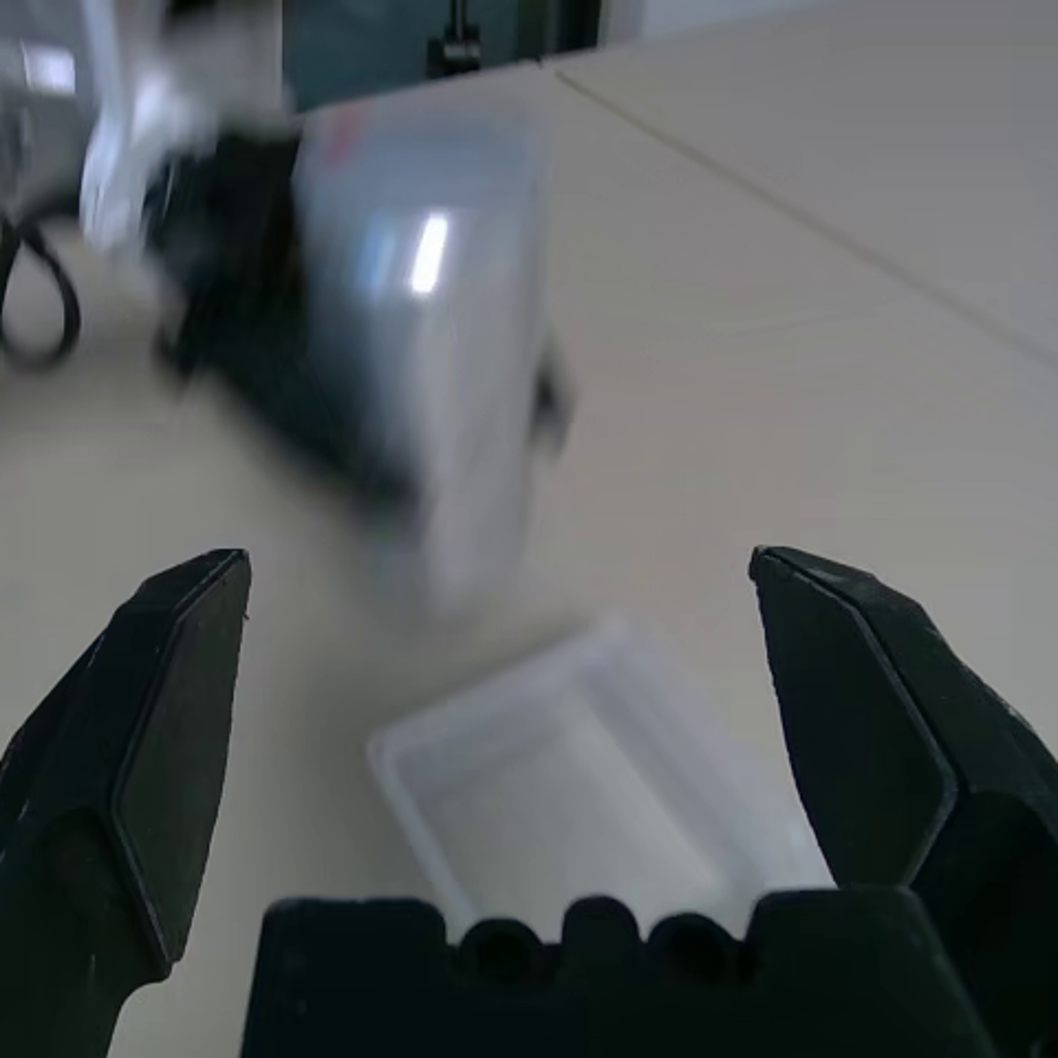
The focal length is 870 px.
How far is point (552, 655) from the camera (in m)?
0.342
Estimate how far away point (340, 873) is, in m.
0.288
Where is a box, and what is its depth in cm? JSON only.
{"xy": [594, 785], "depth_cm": 30.9}
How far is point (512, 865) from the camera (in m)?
0.288
